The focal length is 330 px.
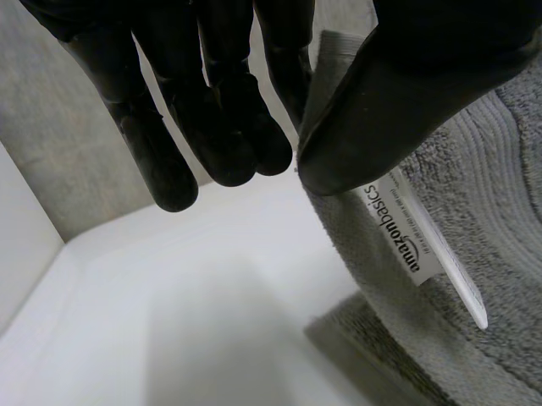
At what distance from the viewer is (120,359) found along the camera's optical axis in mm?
258

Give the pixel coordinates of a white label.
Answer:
[406, 246]

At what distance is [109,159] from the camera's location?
55.8cm

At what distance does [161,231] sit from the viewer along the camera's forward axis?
464 millimetres

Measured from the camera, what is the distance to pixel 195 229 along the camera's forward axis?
1.436 feet

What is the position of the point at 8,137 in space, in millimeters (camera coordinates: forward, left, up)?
(505, 405, 105)

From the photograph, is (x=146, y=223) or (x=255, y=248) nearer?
(x=255, y=248)

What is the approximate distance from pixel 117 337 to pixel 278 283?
14.5 centimetres

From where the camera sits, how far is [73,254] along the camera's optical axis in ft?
1.609

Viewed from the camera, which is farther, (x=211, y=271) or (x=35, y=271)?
(x=35, y=271)

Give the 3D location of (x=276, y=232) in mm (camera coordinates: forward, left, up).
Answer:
(374, -5, -30)

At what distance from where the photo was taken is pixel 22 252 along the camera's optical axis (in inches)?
17.09

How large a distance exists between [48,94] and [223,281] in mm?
427

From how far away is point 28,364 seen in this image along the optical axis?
0.284 meters

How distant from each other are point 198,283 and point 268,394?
0.150 m

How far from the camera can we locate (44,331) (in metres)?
0.322

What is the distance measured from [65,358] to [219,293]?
0.137 metres
